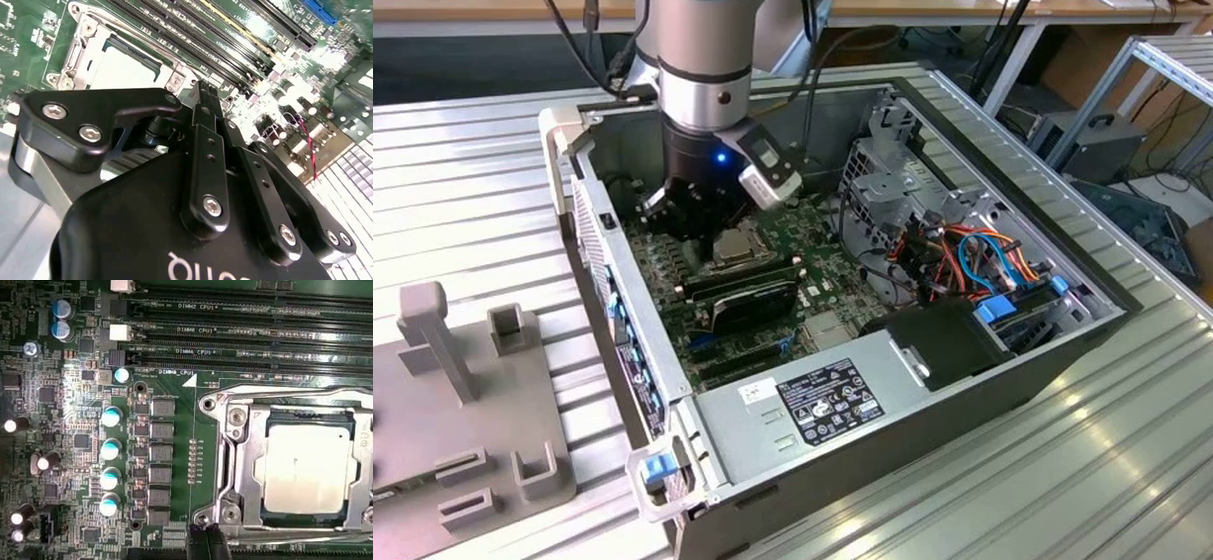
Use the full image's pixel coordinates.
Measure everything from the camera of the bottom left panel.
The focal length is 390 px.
How wide should I open the fingers to get around the cpu near <308, 468>? No need to be exact. Answer in a sentence. Answer: From the image, the width of the cpu near <308, 468> is estimated at 4 cm.
Give the depth of the cpu near <308, 468> relative to the camera. No need to be exact. Answer in a sentence. Answer: The distance between the lens and the cpu near <308, 468> is 18 cm.
